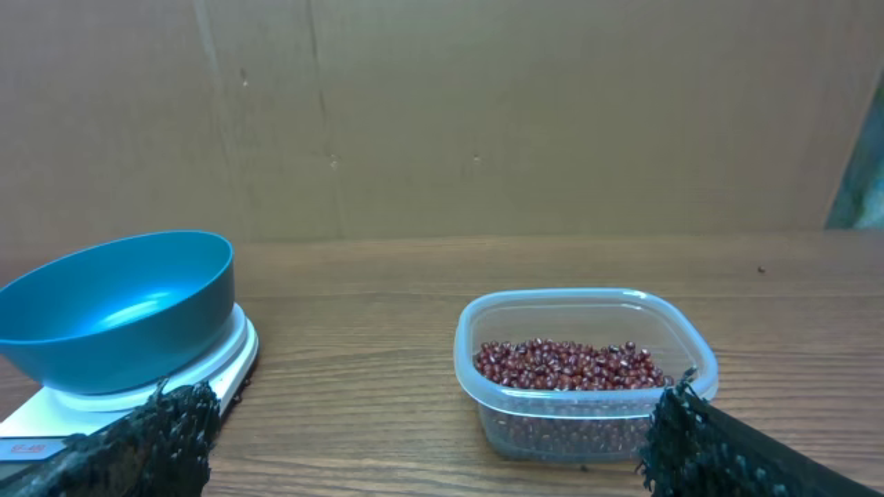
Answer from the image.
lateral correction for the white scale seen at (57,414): left
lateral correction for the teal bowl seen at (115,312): left
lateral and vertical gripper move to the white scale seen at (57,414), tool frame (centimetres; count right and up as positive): [-27.9, -17.6]
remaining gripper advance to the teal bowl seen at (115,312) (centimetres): 26.5
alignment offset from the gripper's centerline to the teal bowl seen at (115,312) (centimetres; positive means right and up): [-29.2, -14.9]
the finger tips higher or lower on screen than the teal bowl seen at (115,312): lower
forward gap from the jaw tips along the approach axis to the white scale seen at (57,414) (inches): 6.7
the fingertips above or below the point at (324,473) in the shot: above
